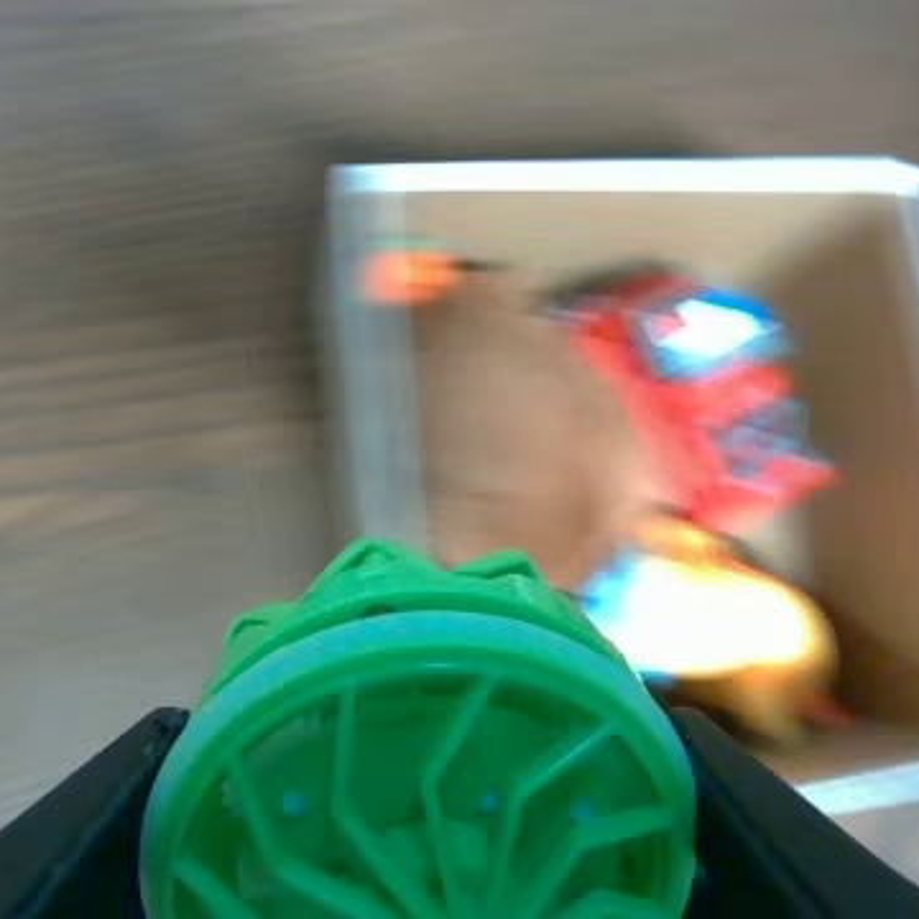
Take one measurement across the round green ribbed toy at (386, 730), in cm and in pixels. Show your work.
True size ≈ 4.4 cm
Endpoints: (185, 730), (672, 730)
Size in pixels = 672 - 185 = 487 px
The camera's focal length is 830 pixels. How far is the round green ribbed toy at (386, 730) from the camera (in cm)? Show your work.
Distance = focal length × true size / size in pixels = 830 × 4.4 / 487 = 7.5 cm
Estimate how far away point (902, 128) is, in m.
0.40
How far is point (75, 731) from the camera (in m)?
0.28
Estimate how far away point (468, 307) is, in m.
0.26
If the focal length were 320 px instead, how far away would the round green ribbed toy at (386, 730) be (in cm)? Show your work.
Distance = focal length × true size / size in pixels = 320 × 4.4 / 487 = 2.9 cm
